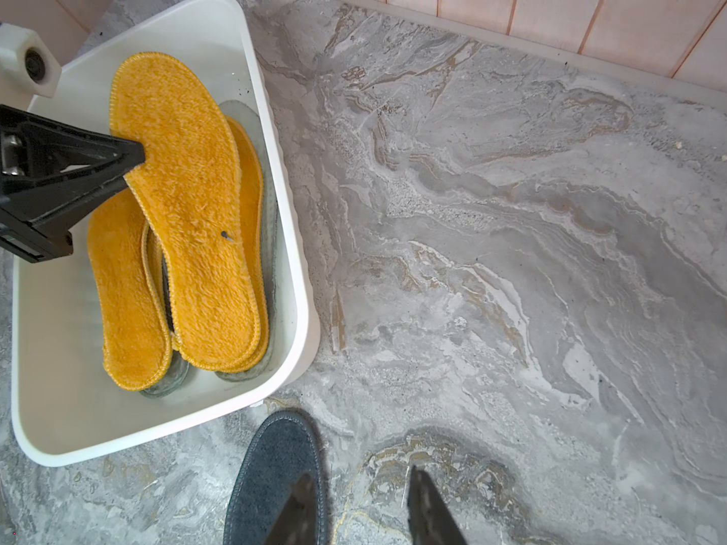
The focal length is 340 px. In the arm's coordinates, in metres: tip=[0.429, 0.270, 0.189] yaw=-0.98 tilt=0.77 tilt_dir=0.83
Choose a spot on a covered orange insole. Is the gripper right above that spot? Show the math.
Covered orange insole: at (250, 210)
Spot straight below the gripper: (418, 437)
Gap right in the image ≈ -0.129 m
Gap up in the image ≈ 0.166 m
Image right, in the arm's axes = (cos(yaw), sin(yaw)) = (cos(-0.98), sin(-0.98)) = (0.557, -0.830)
Image up, in the arm's axes = (-sin(yaw), cos(yaw)) = (0.830, 0.557)
Move = gap right × image right + gap up × image up = -0.129 × (0.557, -0.830) + 0.166 × (0.830, 0.557) = (0.066, 0.200) m
Goal = tip + move = (0.429, 0.270) + (0.066, 0.200) = (0.495, 0.470) m
Distance to move = √(0.066² + 0.200²) = 0.211 m
Lined up (within 0.02 m)? 0.211 ≥ 0.02, so no
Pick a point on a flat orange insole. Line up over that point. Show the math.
Flat orange insole: at (126, 314)
Spot straight below the gripper: (418, 437)
Gap right in the image ≈ -0.244 m
Gap up in the image ≈ 0.090 m
Image right, in the arm's axes = (cos(yaw), sin(yaw)) = (cos(-0.98), sin(-0.98)) = (0.557, -0.830)
Image up, in the arm's axes = (-sin(yaw), cos(yaw)) = (0.830, 0.557)
Move = gap right × image right + gap up × image up = -0.244 × (0.557, -0.830) + 0.090 × (0.830, 0.557) = (-0.061, 0.253) m
Goal = tip + move = (0.429, 0.270) + (-0.061, 0.253) = (0.368, 0.523) m
Distance to move = √((-0.061)² + 0.253²) = 0.260 m
Already lined up (within 0.02 m)? 0.260 ≥ 0.02, so no
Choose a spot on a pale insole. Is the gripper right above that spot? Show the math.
Pale insole: at (166, 380)
Spot straight below the gripper: (418, 437)
Gap right in the image ≈ -0.213 m
Gap up in the image ≈ 0.039 m
Image right, in the arm's axes = (cos(yaw), sin(yaw)) = (cos(-0.98), sin(-0.98)) = (0.557, -0.830)
Image up, in the arm's axes = (-sin(yaw), cos(yaw)) = (0.830, 0.557)
Move = gap right × image right + gap up × image up = -0.213 × (0.557, -0.830) + 0.039 × (0.830, 0.557) = (-0.086, 0.199) m
Goal = tip + move = (0.429, 0.270) + (-0.086, 0.199) = (0.343, 0.469) m
Distance to move = √((-0.086)² + 0.199²) = 0.217 m
Lined up (within 0.02 m)? 0.217 ≥ 0.02, so no
